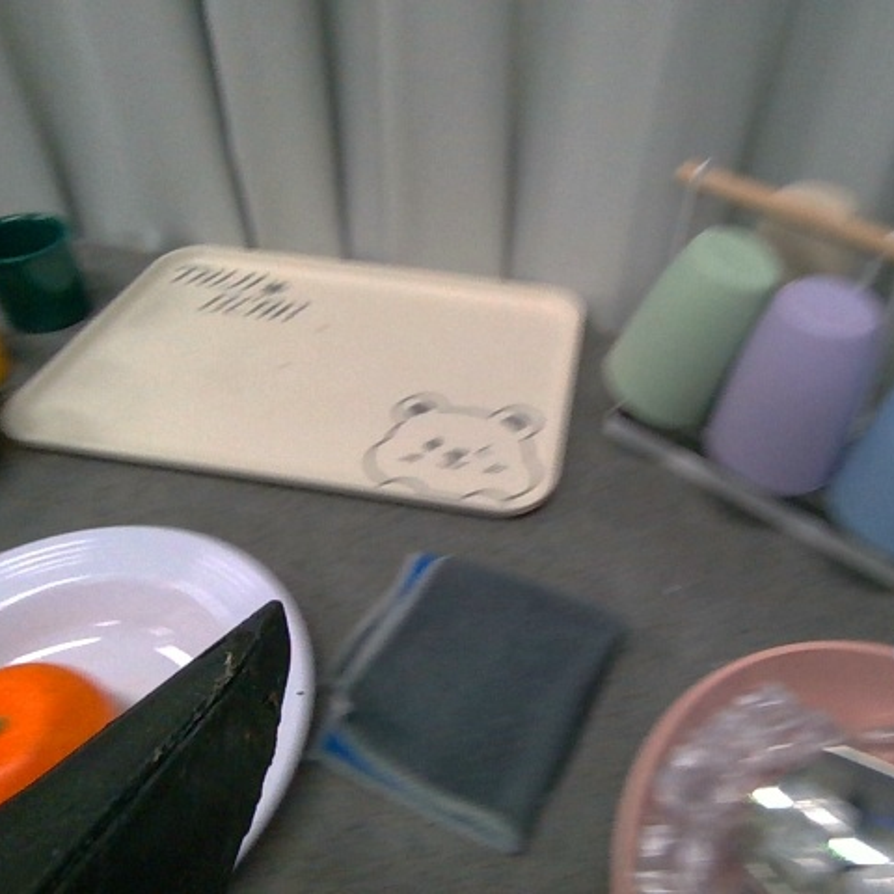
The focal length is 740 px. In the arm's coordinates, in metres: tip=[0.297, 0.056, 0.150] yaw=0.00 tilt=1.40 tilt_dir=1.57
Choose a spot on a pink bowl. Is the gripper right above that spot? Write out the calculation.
Pink bowl: pixel (798, 785)
Spot straight below the gripper: below the image
Offset right in the image ≈ 0.102 m
Offset up in the image ≈ 0.070 m
Image right, in the arm's axes = (cos(yaw), sin(yaw)) = (cos(0.00), sin(0.00)) = (1.000, 0.000)
Image up, in the arm's axes = (-sin(yaw), cos(yaw)) = (0.000, 1.000)
Move = offset right × image right + offset up × image up = 0.102 × (1.000, 0.000) + 0.070 × (0.000, 1.000) = (0.102, 0.070) m
Target = tip + move = (0.297, 0.056) + (0.102, 0.070) = (0.399, 0.126) m
Distance to move = √(0.102² + 0.070²) = 0.124 m
Lined up (within 0.02 m)? 0.124 ≥ 0.02, so no
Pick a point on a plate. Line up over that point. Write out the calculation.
Plate: pixel (166, 596)
Spot straight below the gripper: below the image
Offset right in the image ≈ -0.185 m
Offset up in the image ≈ 0.185 m
Image right, in the arm's axes = (cos(yaw), sin(yaw)) = (cos(0.00), sin(0.00)) = (1.000, 0.000)
Image up, in the arm's axes = (-sin(yaw), cos(yaw)) = (0.000, 1.000)
Move = offset right × image right + offset up × image up = -0.185 × (1.000, 0.000) + 0.185 × (0.000, 1.000) = (-0.185, 0.185) m
Target = tip + move = (0.297, 0.056) + (-0.185, 0.185) = (0.112, 0.241) m
Distance to move = √((-0.185)² + 0.185²) = 0.262 m
Already lined up (within 0.02 m)? 0.262 ≥ 0.02, so no
